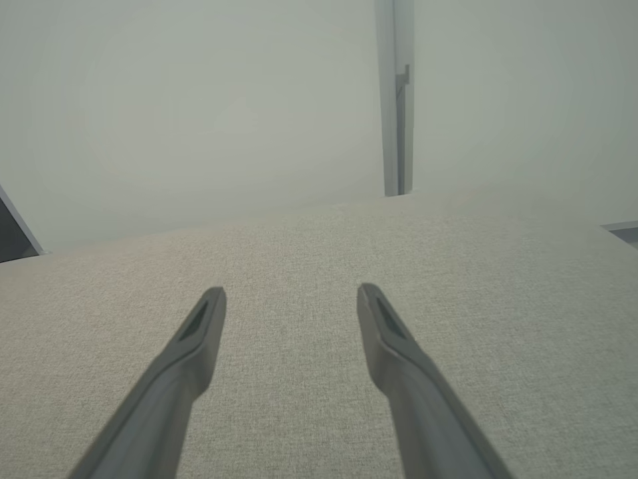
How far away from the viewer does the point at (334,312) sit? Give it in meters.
Around 0.278 meters
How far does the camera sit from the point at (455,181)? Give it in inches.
Around 31.8 inches
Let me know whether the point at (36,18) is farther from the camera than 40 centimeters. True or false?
True
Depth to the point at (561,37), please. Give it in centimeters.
Around 67.9 centimeters
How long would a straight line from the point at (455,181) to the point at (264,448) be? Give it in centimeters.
Around 75.5 centimeters
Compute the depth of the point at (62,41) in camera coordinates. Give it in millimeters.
Around 626 millimeters
